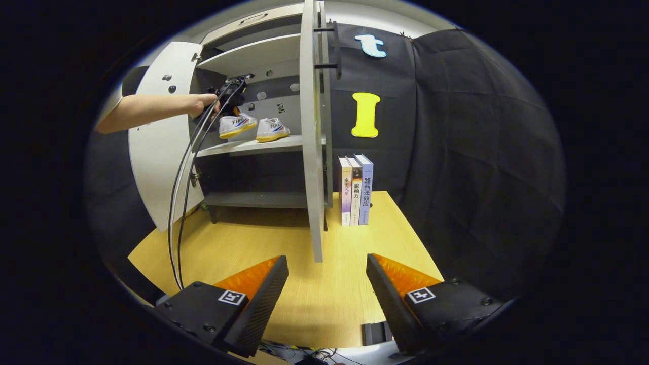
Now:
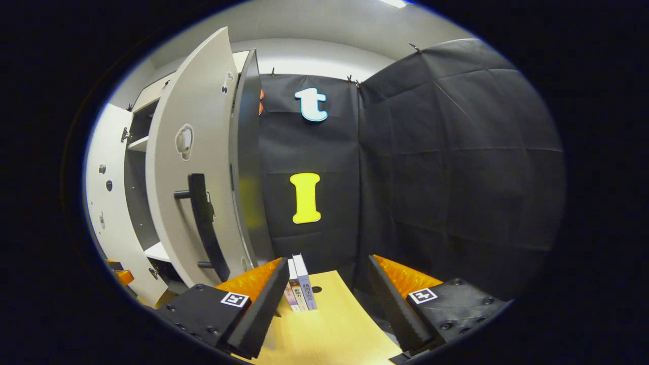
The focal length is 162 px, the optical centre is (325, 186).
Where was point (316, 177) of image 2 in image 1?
[377, 98]
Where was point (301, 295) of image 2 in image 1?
[358, 196]
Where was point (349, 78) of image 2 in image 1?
[402, 33]
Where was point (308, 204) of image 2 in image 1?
[367, 120]
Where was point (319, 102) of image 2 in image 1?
[378, 45]
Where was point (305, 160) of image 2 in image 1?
[366, 84]
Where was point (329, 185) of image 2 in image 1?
[388, 108]
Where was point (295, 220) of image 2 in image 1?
[353, 132]
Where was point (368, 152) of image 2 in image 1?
[425, 88]
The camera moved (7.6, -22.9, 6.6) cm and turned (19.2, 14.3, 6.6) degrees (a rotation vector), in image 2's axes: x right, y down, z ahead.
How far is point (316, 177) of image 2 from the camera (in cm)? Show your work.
Match in image 1: (377, 98)
Lens distortion: too large to triangulate
Estimated depth ≈ 86.8 cm
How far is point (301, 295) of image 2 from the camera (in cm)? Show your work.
Match in image 1: (358, 196)
Lens distortion: too large to triangulate
Estimated depth ≈ 44.2 cm
